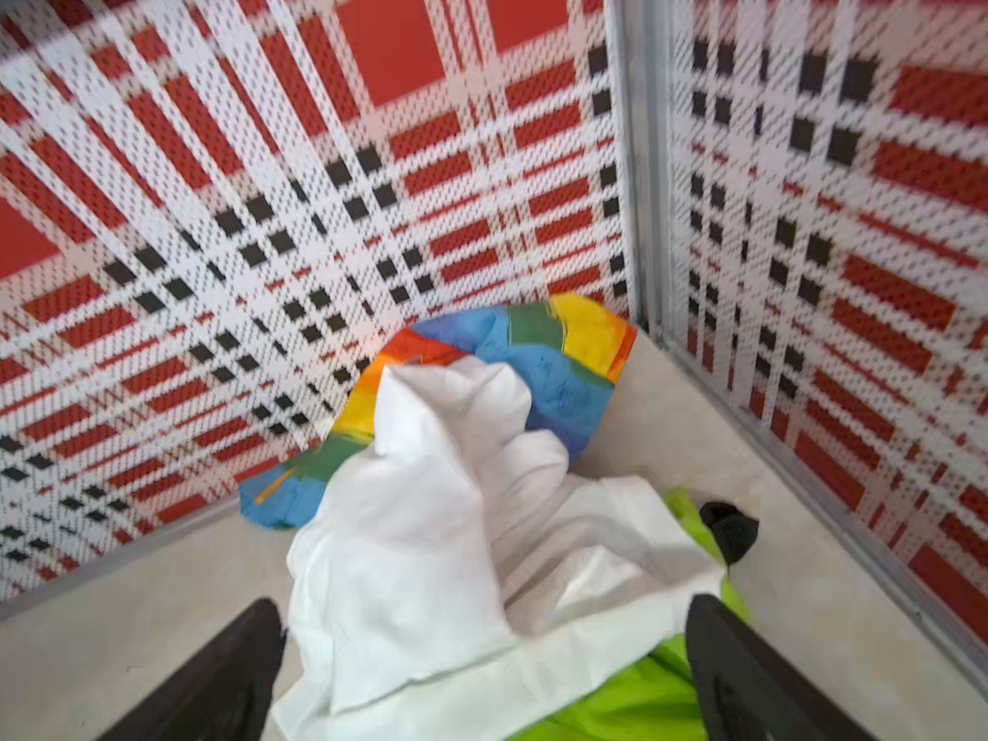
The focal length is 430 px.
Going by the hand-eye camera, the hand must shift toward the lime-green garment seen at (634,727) down.
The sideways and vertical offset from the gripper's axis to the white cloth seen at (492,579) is 3mm to the right and 99mm down.
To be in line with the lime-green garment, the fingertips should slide 72mm to the right.
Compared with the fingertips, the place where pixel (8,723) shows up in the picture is lower.
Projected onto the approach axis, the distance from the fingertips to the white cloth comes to 94mm.
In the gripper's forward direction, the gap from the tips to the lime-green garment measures 54mm.
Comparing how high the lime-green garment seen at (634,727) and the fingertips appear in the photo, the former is lower.
